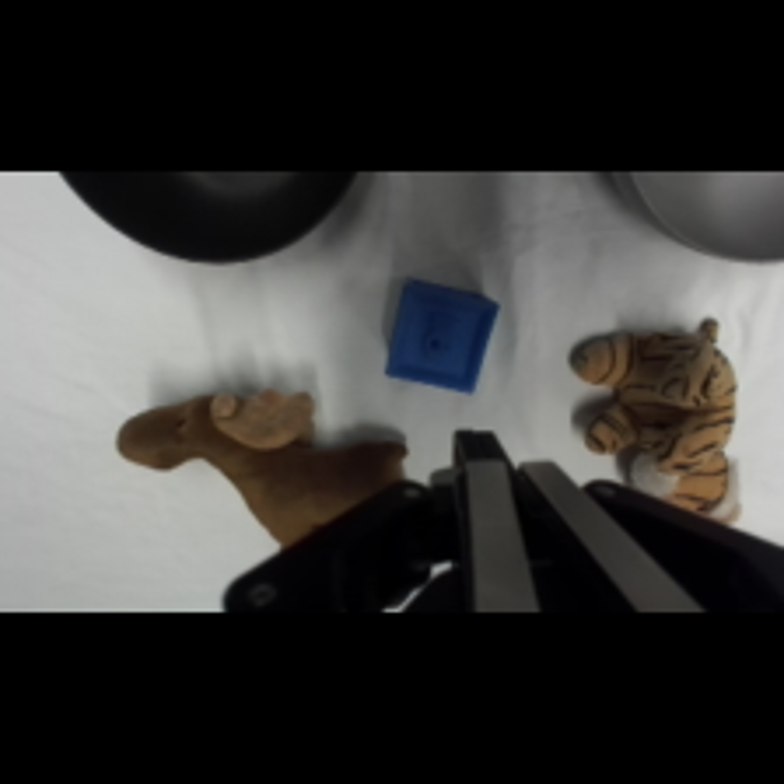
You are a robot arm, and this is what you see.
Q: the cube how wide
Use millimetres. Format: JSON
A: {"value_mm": 56}
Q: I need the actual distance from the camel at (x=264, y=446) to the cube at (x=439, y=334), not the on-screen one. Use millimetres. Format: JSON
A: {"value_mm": 128}
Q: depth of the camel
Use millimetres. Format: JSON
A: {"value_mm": 263}
